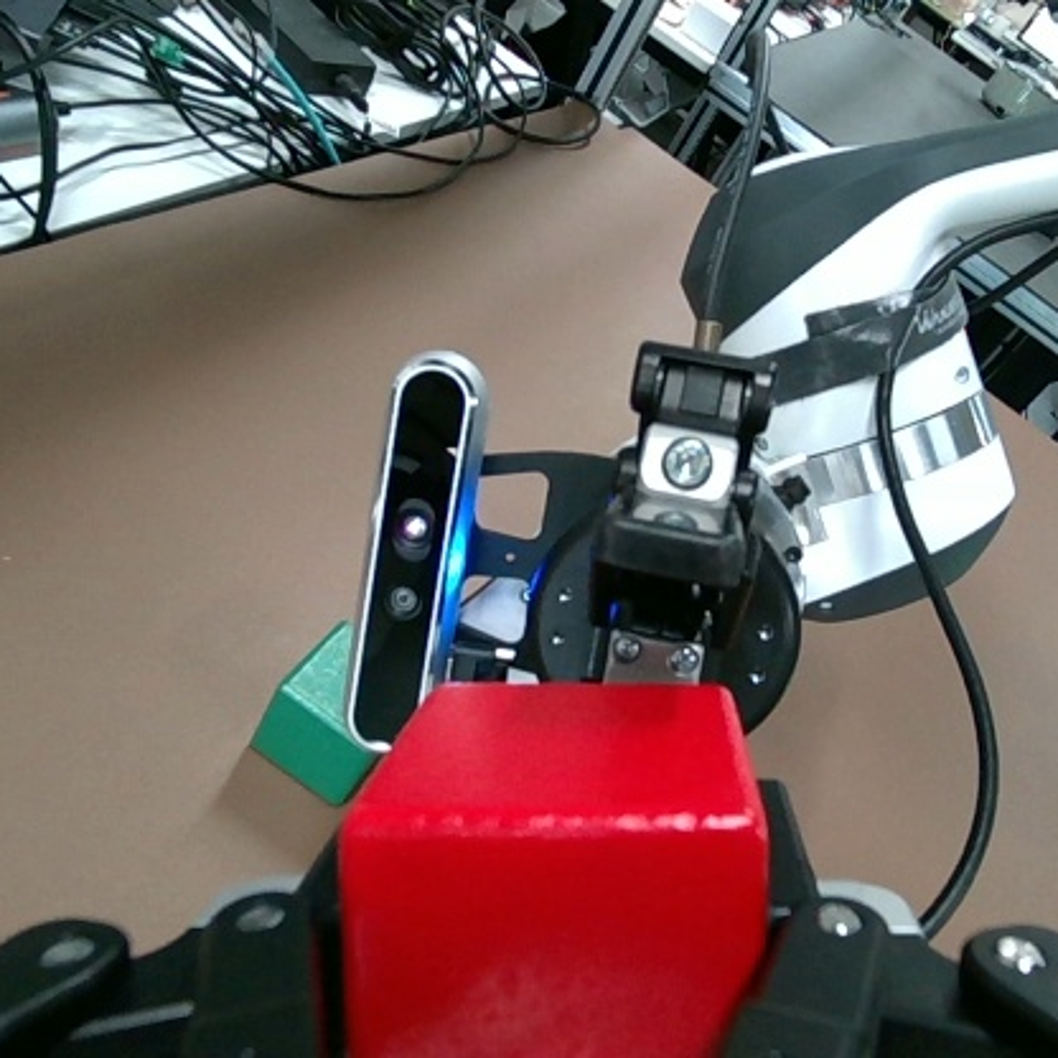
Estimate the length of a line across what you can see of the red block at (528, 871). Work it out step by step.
Real span ≈ 4.9 cm
Edges: (342, 871), (766, 871)
Span in the image = 766 - 342 = 424 px
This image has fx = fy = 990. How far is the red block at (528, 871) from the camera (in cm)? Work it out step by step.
Distance = focal length * real span / span in the image = 990 * 4.9 / 424 = 11.4 cm
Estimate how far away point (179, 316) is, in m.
0.633
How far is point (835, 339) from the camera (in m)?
0.375
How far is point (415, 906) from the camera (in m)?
0.113
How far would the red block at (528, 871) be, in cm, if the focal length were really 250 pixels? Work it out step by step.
Distance = focal length * real span / span in the image = 250 * 4.9 / 424 = 2.9 cm
